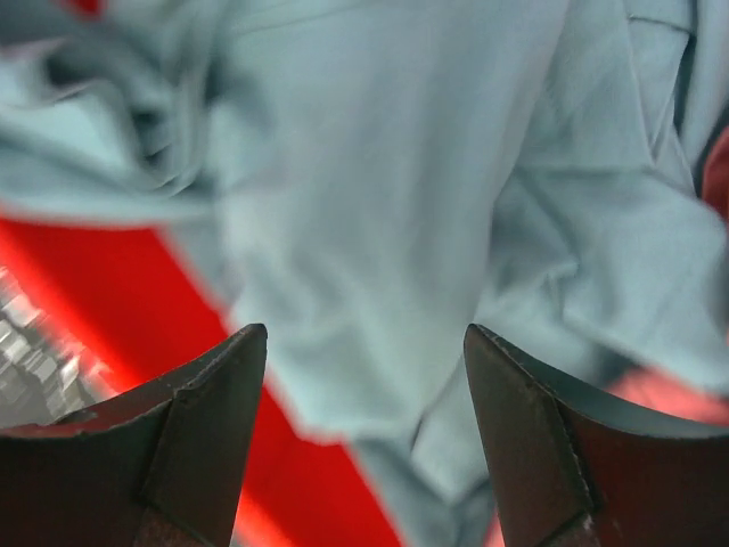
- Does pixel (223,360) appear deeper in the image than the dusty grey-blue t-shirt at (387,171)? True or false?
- False
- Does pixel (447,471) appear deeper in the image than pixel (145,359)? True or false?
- True
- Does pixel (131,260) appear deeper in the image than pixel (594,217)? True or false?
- True
